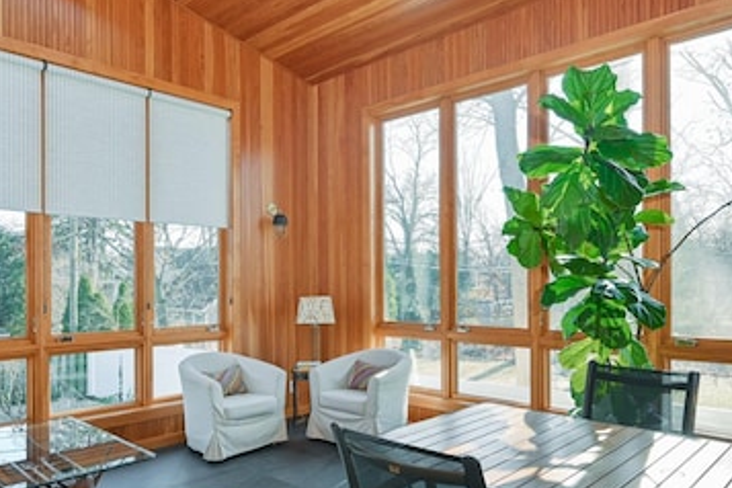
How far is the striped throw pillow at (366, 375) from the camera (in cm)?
477.3
